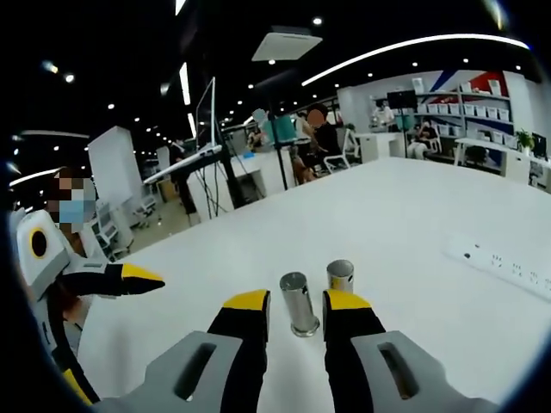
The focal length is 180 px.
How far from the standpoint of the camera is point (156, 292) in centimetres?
20.4

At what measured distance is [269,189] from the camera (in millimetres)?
2107

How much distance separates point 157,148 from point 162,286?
17.807ft

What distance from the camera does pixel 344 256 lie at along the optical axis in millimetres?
223

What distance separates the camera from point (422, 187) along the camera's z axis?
0.370 m

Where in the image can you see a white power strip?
[498, 262]

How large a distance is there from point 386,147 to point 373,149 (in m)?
0.313

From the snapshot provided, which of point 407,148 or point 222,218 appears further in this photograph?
point 407,148

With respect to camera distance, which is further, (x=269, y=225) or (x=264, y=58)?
(x=264, y=58)

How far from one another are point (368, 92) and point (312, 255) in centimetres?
612.6

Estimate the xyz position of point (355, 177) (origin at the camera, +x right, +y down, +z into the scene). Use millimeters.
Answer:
(210, -100, 536)

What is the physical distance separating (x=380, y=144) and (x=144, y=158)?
18.390 ft

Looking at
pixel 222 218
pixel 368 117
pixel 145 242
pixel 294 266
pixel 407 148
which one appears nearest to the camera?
pixel 294 266

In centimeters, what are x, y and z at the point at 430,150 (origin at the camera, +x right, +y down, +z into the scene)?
(318.6, -133.5, 299.5)

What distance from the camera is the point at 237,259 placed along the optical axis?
0.264m

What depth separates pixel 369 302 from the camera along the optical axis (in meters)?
0.148

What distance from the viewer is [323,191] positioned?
472 mm

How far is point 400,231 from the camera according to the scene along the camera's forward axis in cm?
23.8
